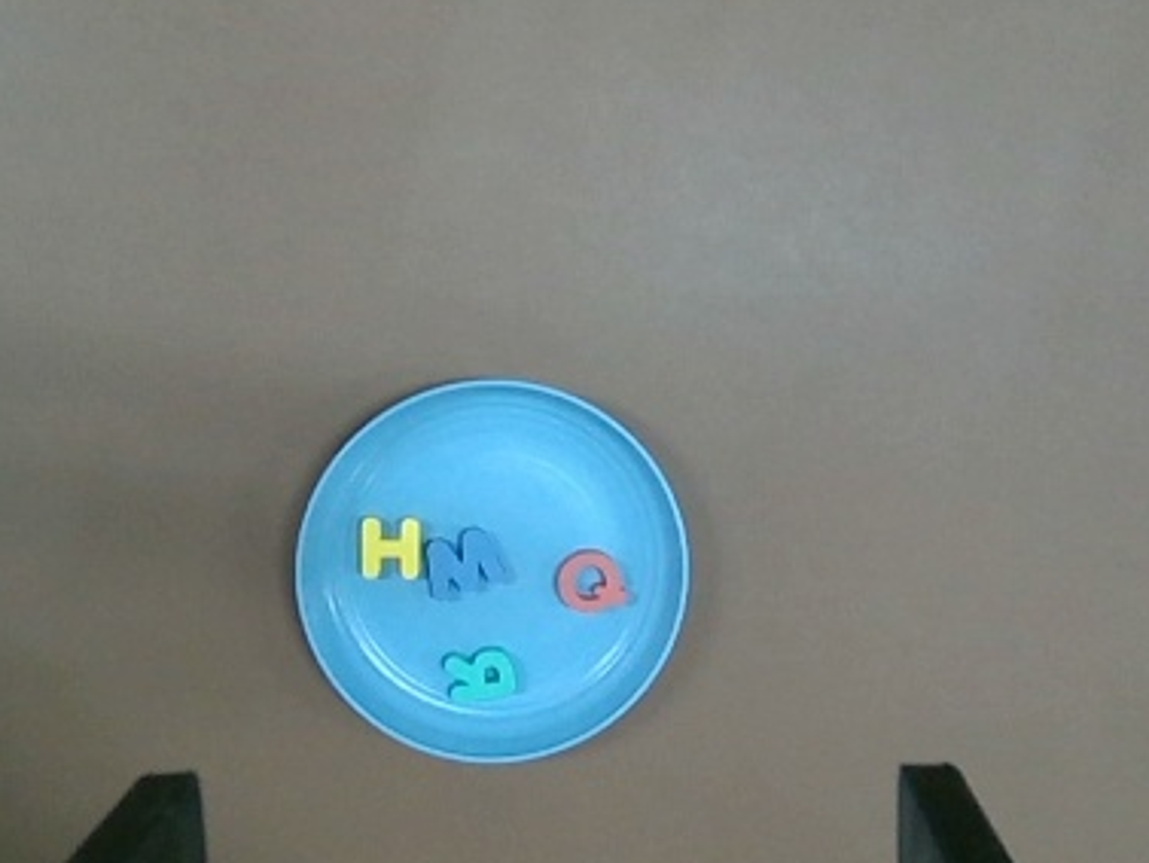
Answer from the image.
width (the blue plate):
19.8 cm.
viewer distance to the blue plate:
61.2 cm.
